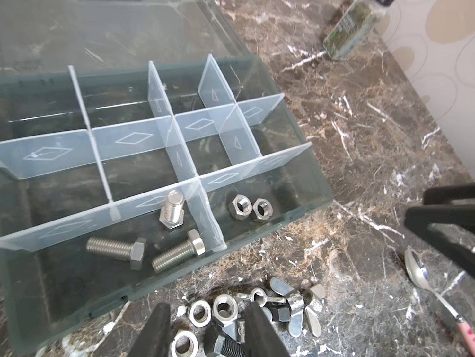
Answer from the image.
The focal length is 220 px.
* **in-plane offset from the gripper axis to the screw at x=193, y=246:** 1.1 centimeters to the left; 4.5 centimeters down
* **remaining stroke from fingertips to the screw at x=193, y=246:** 9.9 centimeters
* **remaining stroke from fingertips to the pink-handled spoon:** 15.2 centimeters
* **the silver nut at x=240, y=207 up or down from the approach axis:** down
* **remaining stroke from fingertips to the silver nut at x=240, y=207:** 15.9 centimeters
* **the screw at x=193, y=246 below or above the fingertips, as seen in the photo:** above
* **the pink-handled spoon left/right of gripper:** right
